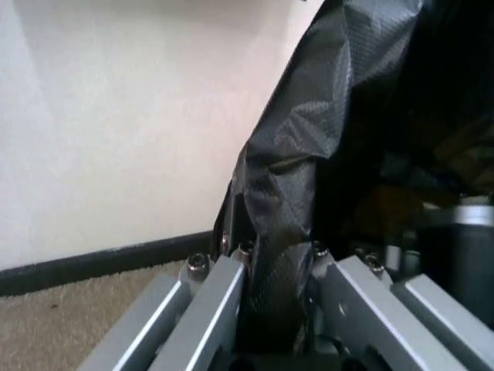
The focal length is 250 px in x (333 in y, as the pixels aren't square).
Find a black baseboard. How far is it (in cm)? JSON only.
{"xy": [18, 281], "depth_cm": 41.6}
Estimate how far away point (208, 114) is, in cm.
38.4
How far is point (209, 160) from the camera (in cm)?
43.4
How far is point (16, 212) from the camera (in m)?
0.353
